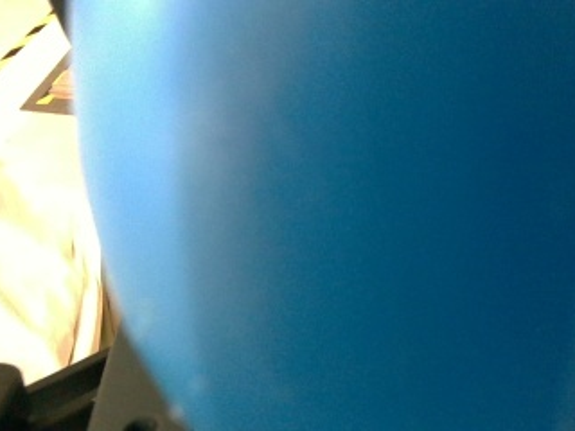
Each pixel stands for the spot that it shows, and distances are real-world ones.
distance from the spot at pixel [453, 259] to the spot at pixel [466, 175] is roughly 0.9cm
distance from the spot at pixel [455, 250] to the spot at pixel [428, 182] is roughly 0.8cm
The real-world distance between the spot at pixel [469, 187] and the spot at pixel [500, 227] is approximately 0.5cm.
